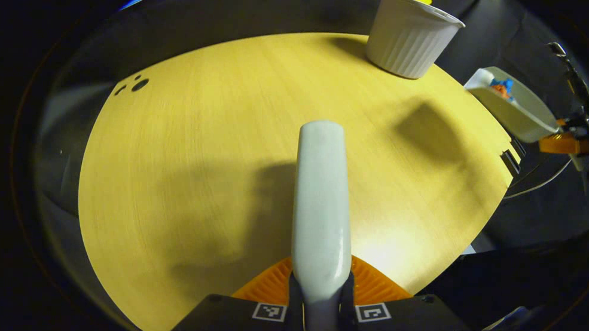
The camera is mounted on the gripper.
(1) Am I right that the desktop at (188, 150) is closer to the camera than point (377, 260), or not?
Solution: Nope.
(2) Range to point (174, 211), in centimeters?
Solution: Approximately 17.5 cm.
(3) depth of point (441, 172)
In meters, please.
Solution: Approximately 0.205 m.
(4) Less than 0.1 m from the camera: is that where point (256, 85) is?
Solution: Nope.
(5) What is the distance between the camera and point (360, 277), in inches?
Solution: Approximately 3.7 in.
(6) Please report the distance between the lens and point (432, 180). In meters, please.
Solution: Approximately 0.199 m.
